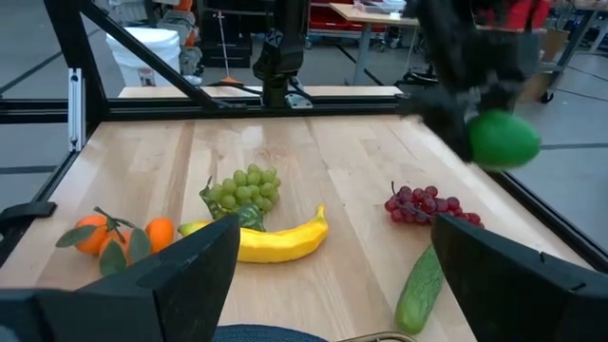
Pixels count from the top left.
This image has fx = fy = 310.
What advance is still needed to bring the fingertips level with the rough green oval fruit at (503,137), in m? 0.225 m ahead.
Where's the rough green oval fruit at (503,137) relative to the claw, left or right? Right.
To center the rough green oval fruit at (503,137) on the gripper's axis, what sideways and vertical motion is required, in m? It's 0.203 m to the right and 0.024 m down in the gripper's frame.
